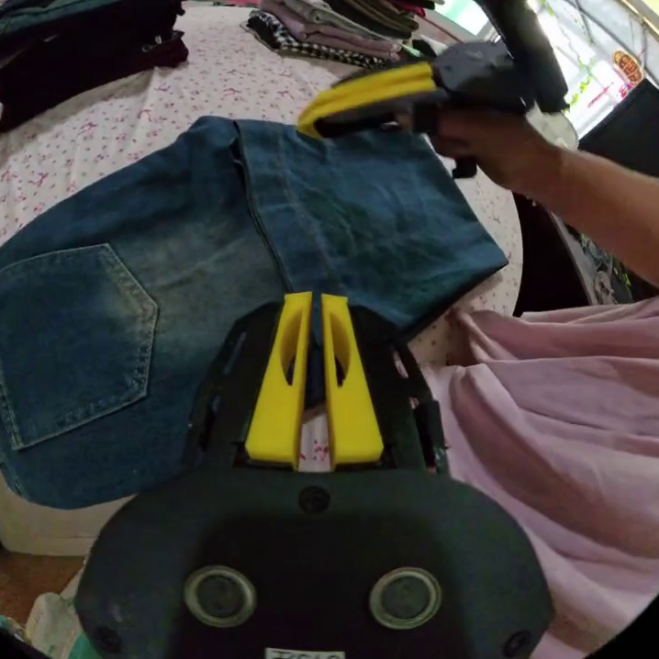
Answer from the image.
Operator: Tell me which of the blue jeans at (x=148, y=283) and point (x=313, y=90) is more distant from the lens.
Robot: point (x=313, y=90)
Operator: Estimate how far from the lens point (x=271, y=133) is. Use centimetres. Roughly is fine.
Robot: 26
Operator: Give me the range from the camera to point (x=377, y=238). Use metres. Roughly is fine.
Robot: 0.28
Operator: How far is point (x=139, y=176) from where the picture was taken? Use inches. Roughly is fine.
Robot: 7
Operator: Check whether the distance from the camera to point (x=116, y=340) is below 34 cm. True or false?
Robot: True.
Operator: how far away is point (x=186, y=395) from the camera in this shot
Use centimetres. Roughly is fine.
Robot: 18
